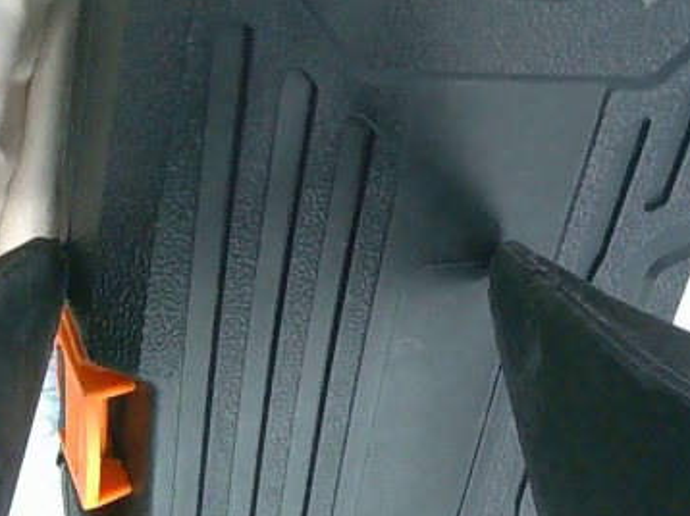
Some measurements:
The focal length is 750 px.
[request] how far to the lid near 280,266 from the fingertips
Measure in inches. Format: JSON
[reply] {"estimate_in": 0.7}
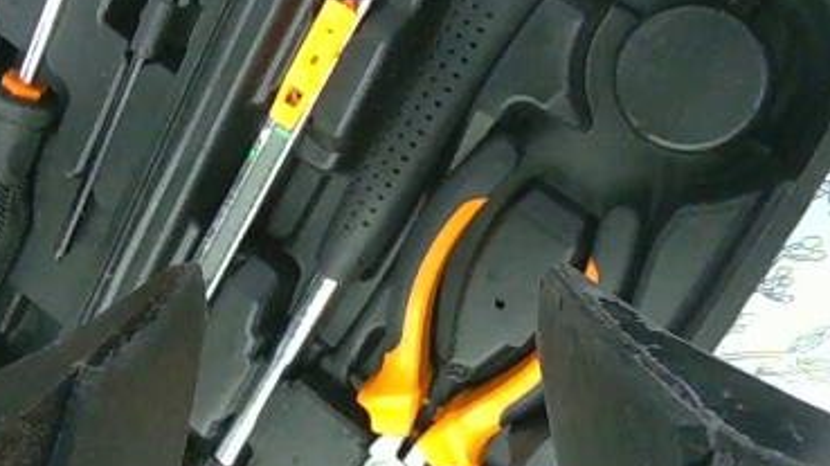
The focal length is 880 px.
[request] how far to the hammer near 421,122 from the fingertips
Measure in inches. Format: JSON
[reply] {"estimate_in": 3.6}
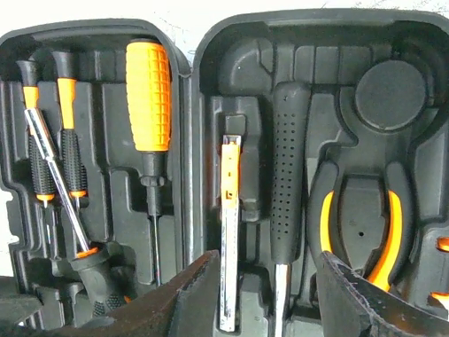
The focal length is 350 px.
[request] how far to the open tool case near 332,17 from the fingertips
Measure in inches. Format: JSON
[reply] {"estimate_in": 4.7}
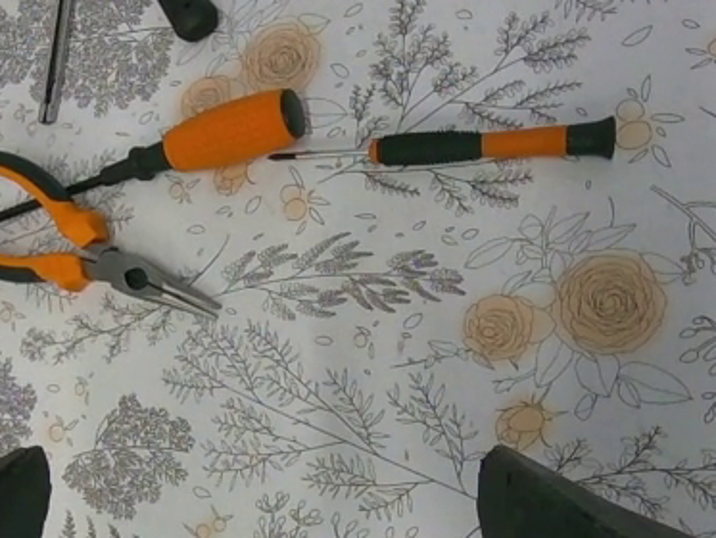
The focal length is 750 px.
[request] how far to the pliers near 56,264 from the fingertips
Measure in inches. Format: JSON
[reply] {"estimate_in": 9.7}
